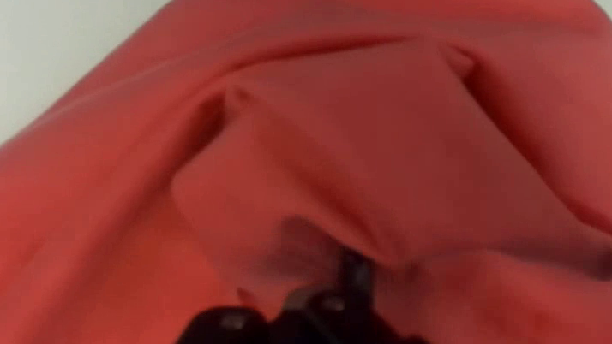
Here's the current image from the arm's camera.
Please report the distance between the lens and the shirt at column 394, row 137. [inches] No need to be exact.
6 in.
Please report the distance between the lens and the point at column 183, row 67. [inches] No need to be exact.
6 in.
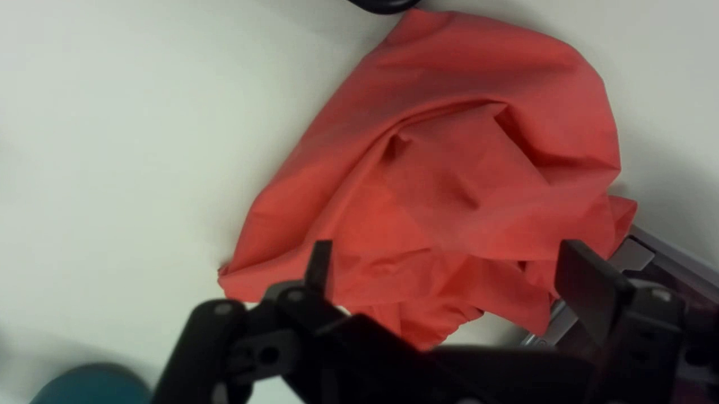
Please report the distance between the lens and the point at column 665, row 284. [inches] No need to be exact.
12 in.
Please report the distance between the lens and the shirt at column 462, row 168. [inches] No need to be exact.
9 in.
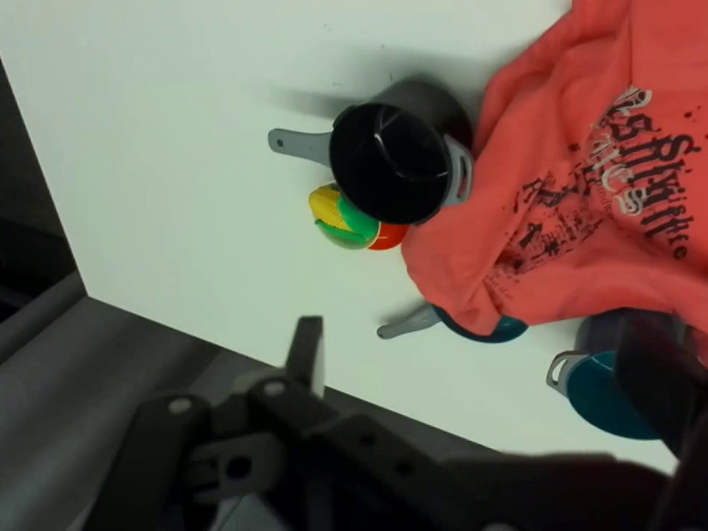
Please report the distance between the lens and the teal pot at column 597, row 399. [inches] No need to be exact.
20 in.
Please report the distance between the lens and the point at column 600, row 35. [inches] No need to be exact.
16 in.
